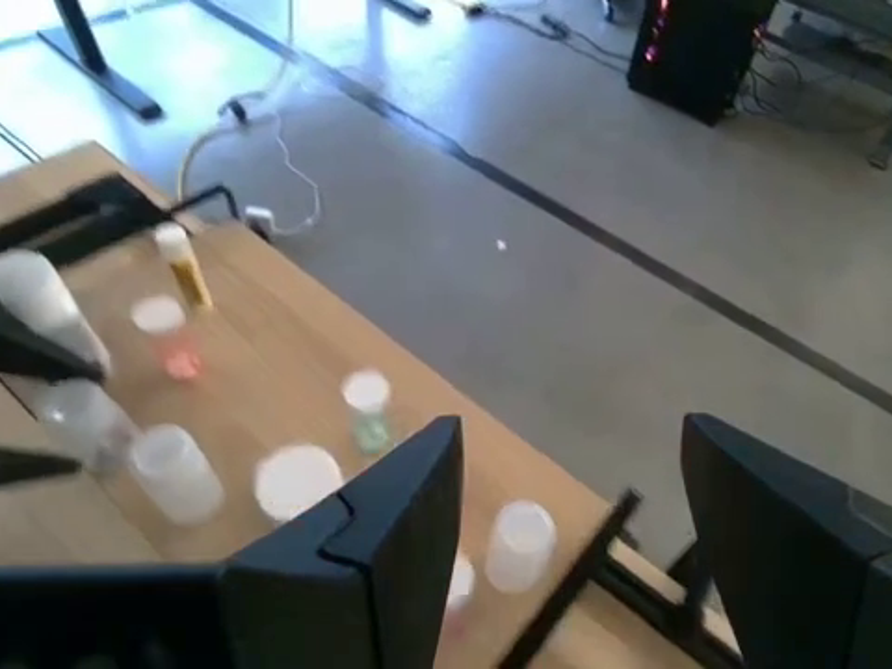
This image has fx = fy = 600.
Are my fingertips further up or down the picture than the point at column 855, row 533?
up
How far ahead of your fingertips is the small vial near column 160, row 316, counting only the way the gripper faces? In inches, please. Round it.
10 inches
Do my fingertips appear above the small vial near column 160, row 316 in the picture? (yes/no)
no
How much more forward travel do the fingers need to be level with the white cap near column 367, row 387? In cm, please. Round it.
22 centimetres
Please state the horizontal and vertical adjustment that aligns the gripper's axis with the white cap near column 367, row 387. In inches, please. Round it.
4 inches to the left / 4 inches down
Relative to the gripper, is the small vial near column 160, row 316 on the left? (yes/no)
yes
